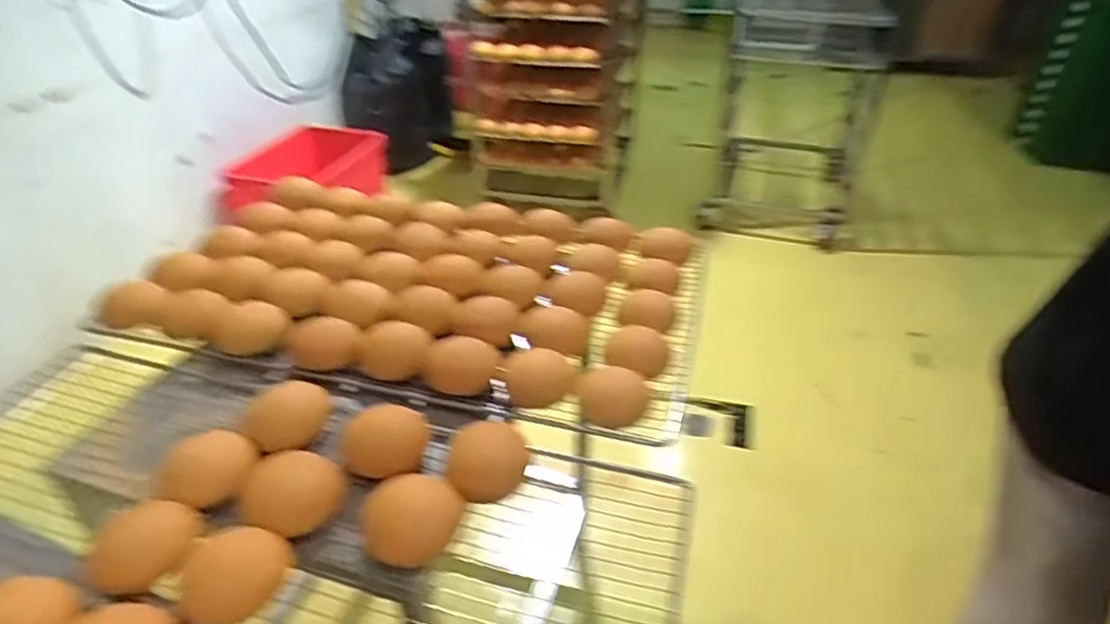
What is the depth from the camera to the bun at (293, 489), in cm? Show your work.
Edges: (240, 493), (346, 493)
Physical size across the line of sight ≈ 11.4 cm
Apparent size = 346 − 240 = 106 px
Focal length ≈ 660 px
Distance from the camera = focal length × physical size / apparent size = 660 × 11.4 / 106 = 71.0 cm
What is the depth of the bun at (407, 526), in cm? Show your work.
Edges: (361, 512), (465, 511)
Physical size across the line of sight ≈ 10.9 cm
Apparent size = √((465 − 361)² + (512 − 511)²) = 104 px
Distance from the camera = focal length × physical size / apparent size = 660 × 10.9 / 104 = 69.2 cm
